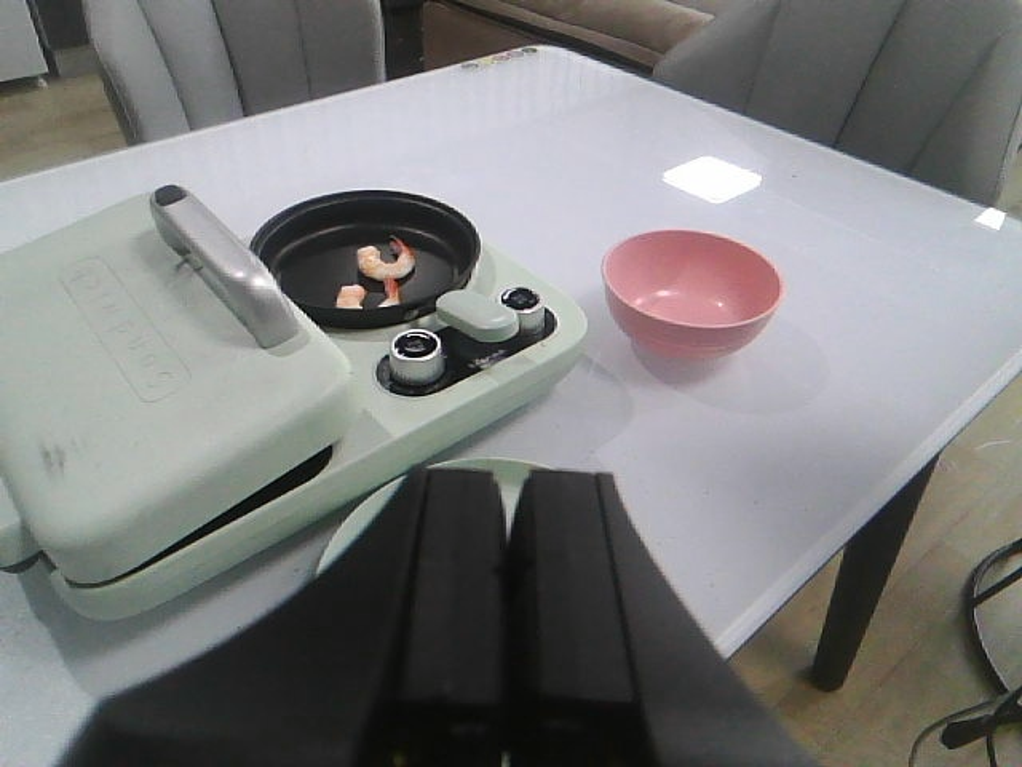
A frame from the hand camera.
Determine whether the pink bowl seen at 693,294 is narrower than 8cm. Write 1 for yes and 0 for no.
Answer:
0
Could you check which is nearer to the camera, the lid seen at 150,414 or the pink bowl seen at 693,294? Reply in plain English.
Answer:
Depth-wise, of the lid seen at 150,414 and the pink bowl seen at 693,294, the nearer is the lid.
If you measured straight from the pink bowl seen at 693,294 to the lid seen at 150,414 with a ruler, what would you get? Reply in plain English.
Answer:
The vector from the pink bowl seen at 693,294 to the lid seen at 150,414 has a length of 41.6cm.
